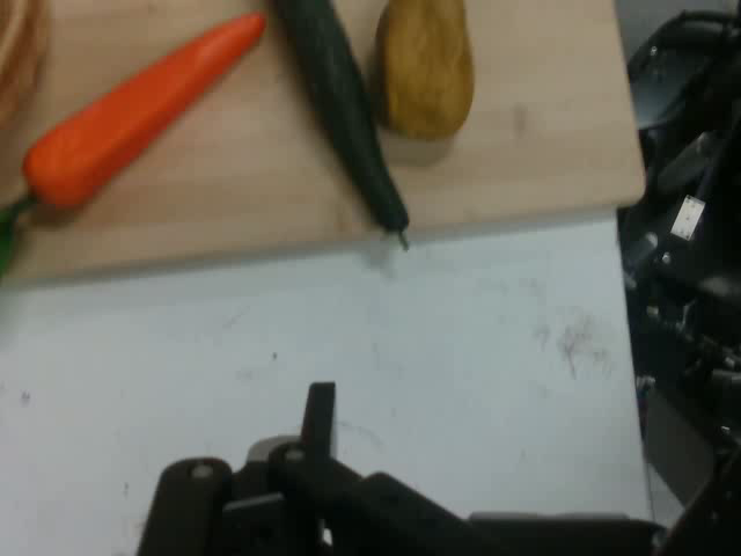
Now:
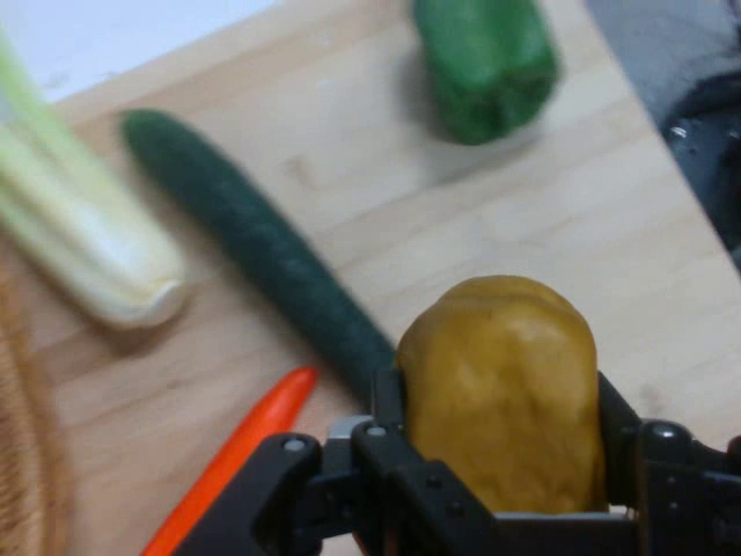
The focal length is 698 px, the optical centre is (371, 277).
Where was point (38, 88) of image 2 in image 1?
out of view
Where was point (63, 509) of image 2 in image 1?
[33, 60]
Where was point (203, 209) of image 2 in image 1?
out of view
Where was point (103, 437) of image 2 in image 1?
[78, 35]
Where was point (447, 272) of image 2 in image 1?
out of view
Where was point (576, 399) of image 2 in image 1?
out of view
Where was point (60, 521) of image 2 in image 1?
[29, 66]
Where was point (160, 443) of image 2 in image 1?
[122, 51]
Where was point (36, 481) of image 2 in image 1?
[22, 0]
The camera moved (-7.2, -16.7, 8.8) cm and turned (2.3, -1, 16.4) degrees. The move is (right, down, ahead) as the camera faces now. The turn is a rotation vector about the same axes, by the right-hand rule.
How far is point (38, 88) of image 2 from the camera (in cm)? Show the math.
Same point in image 1: out of view, so can't triangulate
Depth ≈ 42.0 cm
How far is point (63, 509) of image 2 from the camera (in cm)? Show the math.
Same point in image 1: (33, 60)
Lens distortion: small
With the camera's turn undone = (33, 60) rotated by (-2.3, 1, -16.4) degrees = (8, 192)
Shift in y = 192 - 509 = -317 px
Pixels from centre = 192 - 277 = -85 px
Depth = (focal length · move down - pixels from centre · move ahead) / shift = (698 · (-16.7) - (-85) · 8.8) / (-317) = (-11656.6 - (-748)) / (-317) = -10908.6 / (-317) = 34.4 cm
